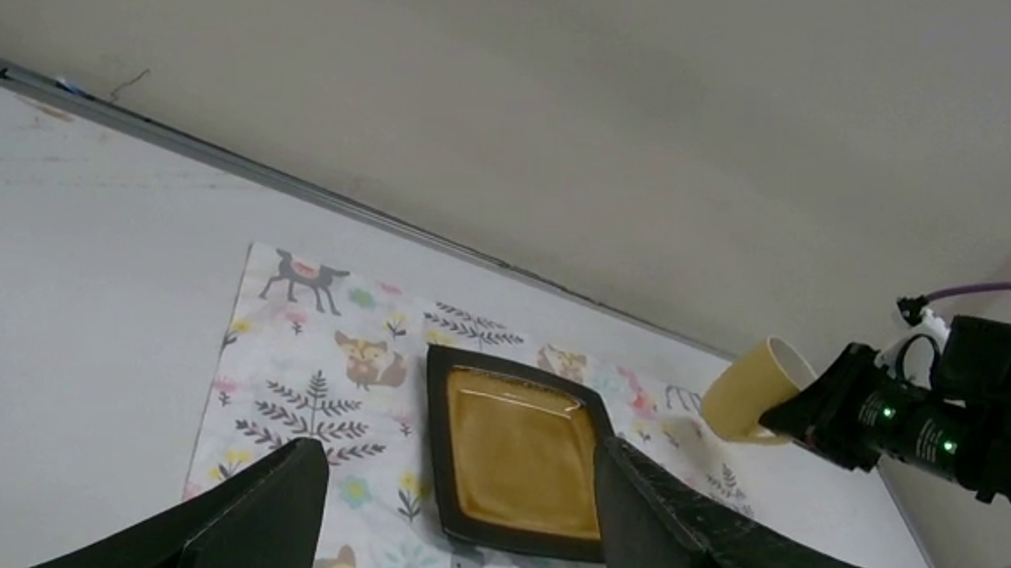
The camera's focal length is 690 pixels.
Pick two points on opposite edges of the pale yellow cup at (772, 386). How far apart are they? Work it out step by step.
True size ≈ 11.6 cm
Edge pixels: (727, 439), (800, 355)
Size in pixels = √((800 − 727)² + (439 − 355)²) = 111 px
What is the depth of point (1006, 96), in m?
0.72
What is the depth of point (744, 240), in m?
0.83
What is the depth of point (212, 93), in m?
0.66
